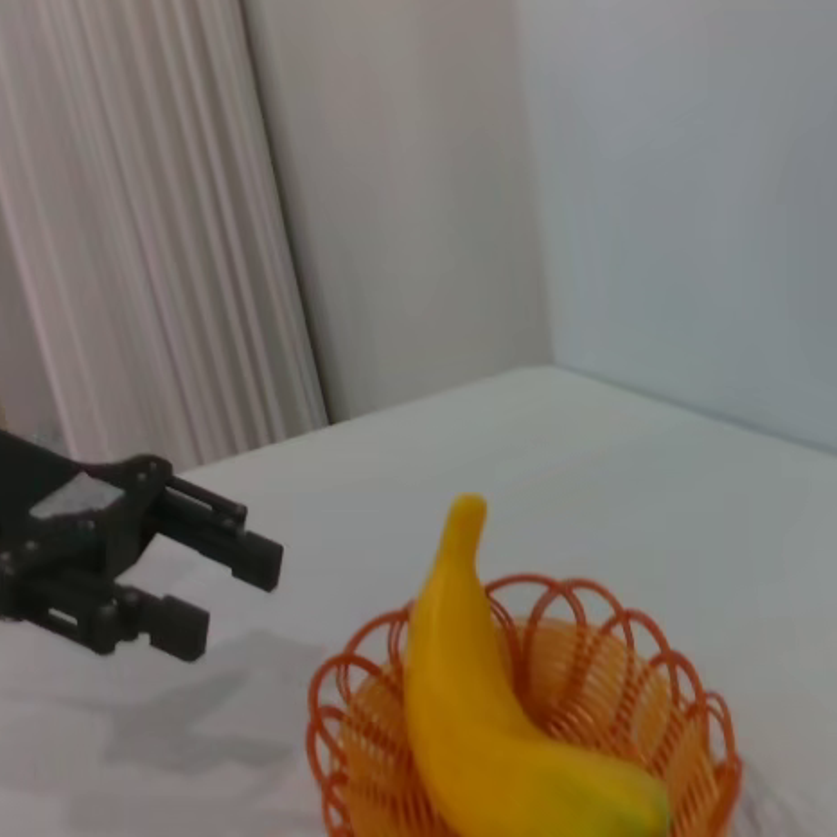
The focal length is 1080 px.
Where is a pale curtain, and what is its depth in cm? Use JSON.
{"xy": [137, 211], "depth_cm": 121.9}
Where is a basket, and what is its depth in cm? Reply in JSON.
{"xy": [692, 731], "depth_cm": 33.2}
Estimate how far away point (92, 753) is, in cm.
42.5
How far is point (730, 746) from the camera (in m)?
0.349
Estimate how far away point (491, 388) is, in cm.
80.3
